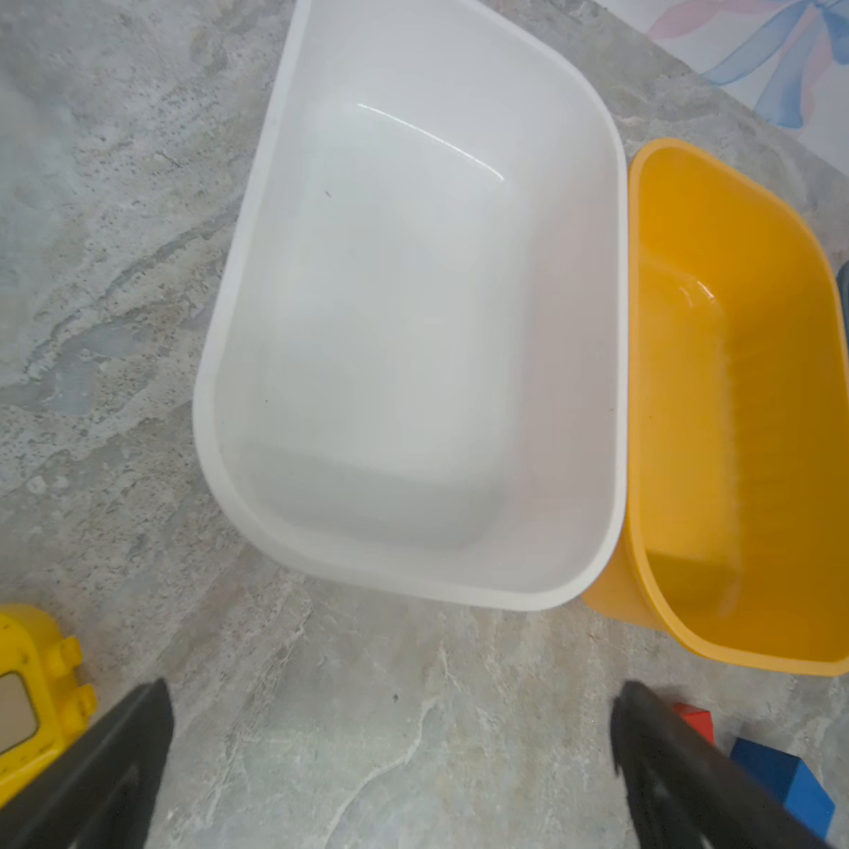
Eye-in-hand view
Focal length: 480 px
What distance along the pointing axis separates the jaws from the blue lego at column 776, row 767? 8.3 cm
how far do the fingers have to go forward to get to the white tub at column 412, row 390 15.8 cm
How far should you strafe to line up with the blue lego at column 776, row 767? 20.2 cm to the right
What is the lateral distance, with direction, from the gripper tips to the white tub? 1.3 cm to the right
